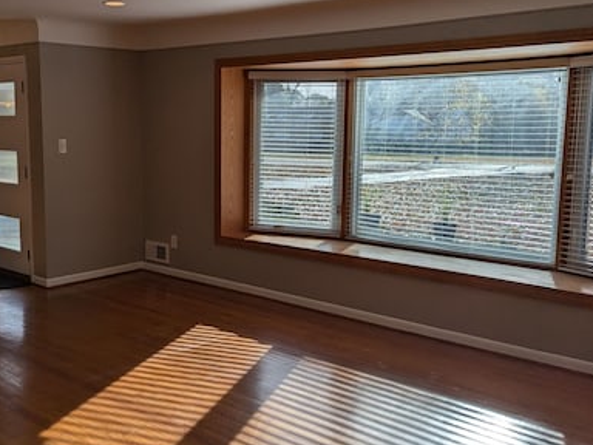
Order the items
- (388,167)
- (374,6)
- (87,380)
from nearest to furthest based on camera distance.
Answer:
(87,380) < (374,6) < (388,167)

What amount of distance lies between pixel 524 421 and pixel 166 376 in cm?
185

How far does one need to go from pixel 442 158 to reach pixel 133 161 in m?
2.72

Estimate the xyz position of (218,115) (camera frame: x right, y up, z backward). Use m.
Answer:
(-0.65, 0.89, -5.59)

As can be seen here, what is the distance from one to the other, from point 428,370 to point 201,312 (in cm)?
179

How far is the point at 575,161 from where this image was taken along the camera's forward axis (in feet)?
14.9

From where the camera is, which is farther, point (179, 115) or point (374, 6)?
point (179, 115)

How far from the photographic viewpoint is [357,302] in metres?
5.00

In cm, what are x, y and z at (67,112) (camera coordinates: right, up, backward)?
(-192, 93, -553)

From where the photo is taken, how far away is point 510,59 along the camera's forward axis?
188 inches

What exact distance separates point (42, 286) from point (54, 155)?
3.67 feet

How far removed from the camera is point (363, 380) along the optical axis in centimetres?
383

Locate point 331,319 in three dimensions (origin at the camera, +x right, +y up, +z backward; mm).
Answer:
(246, -701, -5003)

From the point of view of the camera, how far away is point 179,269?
6.07 m

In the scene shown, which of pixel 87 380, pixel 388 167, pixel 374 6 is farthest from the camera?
pixel 388 167

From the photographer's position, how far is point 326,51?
488cm

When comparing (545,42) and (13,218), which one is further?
(13,218)

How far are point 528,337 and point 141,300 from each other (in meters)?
2.82

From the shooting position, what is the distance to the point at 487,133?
5.00 metres

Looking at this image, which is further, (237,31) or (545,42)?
(237,31)

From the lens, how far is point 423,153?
17.4 ft

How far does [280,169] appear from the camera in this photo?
5839mm

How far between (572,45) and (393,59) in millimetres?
1184
